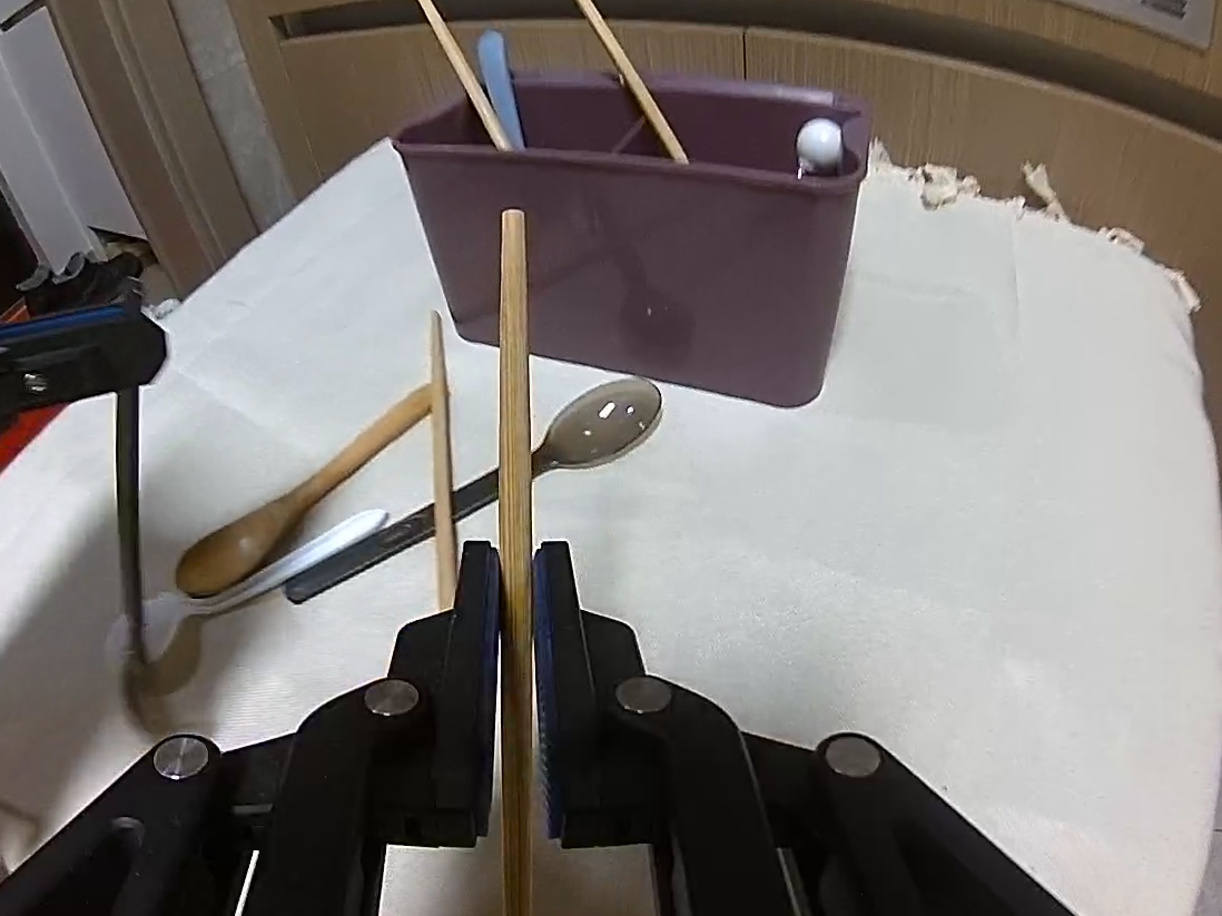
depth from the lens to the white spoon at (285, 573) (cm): 25.1
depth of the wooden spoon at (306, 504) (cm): 27.3
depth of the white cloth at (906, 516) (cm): 21.8
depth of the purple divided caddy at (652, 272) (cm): 25.2
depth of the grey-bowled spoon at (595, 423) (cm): 27.0
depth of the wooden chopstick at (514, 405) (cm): 13.6
